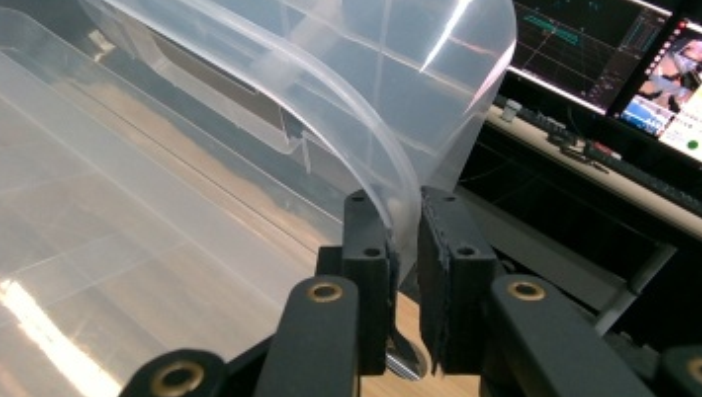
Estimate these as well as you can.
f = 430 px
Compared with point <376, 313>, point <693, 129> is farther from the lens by 121 centimeters.
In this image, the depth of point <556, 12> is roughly 140 centimeters.
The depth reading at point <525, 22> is 146 centimeters.
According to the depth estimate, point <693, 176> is 136 centimeters from the camera.
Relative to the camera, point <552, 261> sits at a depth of 157 centimeters.
